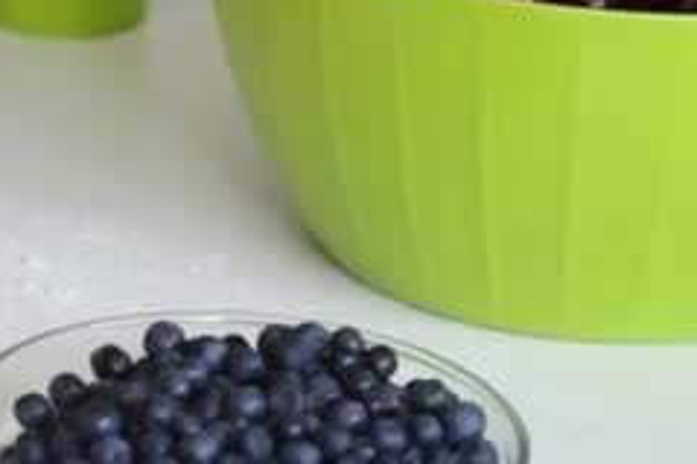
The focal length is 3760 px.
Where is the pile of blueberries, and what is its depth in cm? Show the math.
Location: (255, 439)
Edges: (21, 427), (494, 450)
Apparent span = √((494 - 21)² + (450 - 427)²) = 474 px
Real span ≈ 12.2 cm
Depth = focal length × real span / apparent span = 3760 × 12.2 / 474 = 96.8 cm
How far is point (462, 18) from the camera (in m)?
1.080
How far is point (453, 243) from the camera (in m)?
1.120
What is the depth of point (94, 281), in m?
1.167
